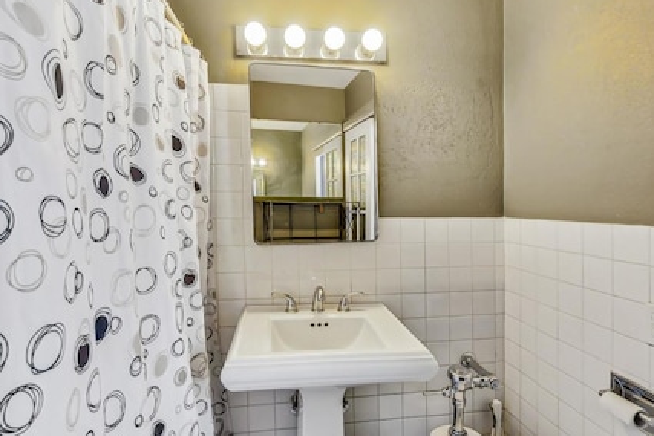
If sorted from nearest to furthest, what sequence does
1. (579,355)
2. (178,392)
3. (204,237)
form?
(178,392) < (579,355) < (204,237)

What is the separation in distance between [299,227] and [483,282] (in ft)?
2.79

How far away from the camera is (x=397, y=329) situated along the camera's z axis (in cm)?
151

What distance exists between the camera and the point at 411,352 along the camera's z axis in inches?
49.8

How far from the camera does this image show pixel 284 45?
180 centimetres

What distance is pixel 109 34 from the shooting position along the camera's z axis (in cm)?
84

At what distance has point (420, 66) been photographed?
1845 millimetres

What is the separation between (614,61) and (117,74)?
1.32m

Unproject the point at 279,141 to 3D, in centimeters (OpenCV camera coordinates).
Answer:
(-18, -31, 180)

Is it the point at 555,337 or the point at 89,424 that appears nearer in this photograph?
the point at 89,424

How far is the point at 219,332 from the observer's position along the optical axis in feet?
5.85

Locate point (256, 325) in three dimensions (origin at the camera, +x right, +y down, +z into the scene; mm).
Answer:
(-249, 393, 1607)

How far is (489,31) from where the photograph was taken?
73.6 inches

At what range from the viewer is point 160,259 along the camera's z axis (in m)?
1.04

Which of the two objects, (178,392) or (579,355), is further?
(579,355)

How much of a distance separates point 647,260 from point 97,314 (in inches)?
51.3

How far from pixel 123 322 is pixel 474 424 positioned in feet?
5.37

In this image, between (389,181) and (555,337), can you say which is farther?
(389,181)

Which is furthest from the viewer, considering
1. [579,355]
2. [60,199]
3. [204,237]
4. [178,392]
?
[204,237]

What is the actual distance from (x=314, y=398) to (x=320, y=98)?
117 cm

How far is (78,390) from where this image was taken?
67cm

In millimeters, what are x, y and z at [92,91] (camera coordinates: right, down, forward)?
(-384, -211, 765)

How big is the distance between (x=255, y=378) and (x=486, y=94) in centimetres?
151
